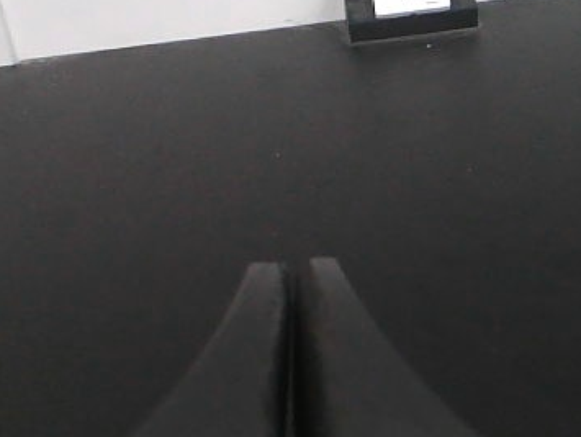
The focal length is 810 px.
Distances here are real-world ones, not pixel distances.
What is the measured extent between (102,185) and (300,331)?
2.015 feet

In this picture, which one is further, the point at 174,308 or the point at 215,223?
the point at 215,223

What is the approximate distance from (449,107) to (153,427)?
2.240ft

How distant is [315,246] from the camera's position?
572mm

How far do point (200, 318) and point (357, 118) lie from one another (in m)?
0.290

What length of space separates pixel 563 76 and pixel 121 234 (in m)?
0.434

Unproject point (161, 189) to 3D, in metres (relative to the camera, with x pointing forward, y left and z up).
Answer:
(0.674, 0.108, 0.025)

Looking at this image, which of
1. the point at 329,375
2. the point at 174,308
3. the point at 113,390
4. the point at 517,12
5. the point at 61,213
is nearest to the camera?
the point at 329,375

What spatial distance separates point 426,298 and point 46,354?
23.6 cm

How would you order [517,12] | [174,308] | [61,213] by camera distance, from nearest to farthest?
[174,308] → [61,213] → [517,12]

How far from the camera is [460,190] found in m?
0.607

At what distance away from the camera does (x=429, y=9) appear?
885mm

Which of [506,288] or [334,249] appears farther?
[334,249]

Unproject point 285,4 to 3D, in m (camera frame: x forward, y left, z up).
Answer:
(0.975, 0.006, 0.265)

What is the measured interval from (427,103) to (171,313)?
34.1 centimetres

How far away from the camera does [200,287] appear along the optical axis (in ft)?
1.807

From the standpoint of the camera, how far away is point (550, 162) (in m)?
0.625

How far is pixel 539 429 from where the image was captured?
0.413 metres

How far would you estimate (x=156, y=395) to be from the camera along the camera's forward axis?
0.470m

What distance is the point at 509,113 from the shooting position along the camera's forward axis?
70.6 centimetres

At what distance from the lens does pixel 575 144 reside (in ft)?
2.104

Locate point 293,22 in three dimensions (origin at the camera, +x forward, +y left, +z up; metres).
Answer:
(0.986, -0.004, 0.245)

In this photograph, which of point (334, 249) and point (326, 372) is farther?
point (334, 249)
